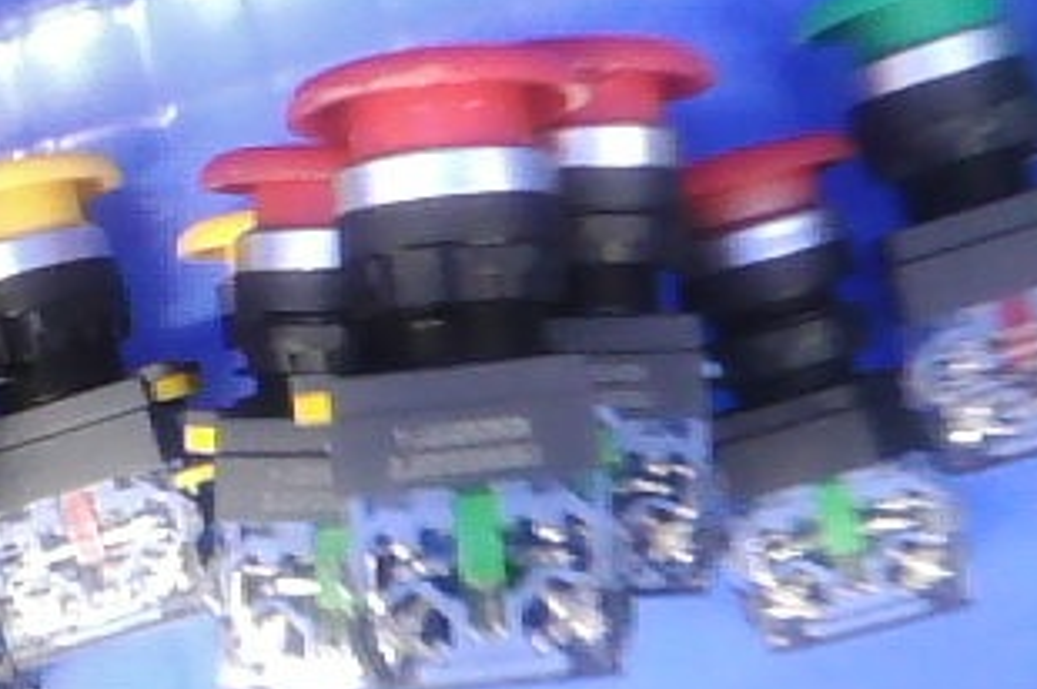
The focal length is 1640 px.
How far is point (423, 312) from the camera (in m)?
0.196
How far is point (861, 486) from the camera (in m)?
0.245
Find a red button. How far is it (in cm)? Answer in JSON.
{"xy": [416, 98], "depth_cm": 19.5}
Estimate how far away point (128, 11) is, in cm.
27.9
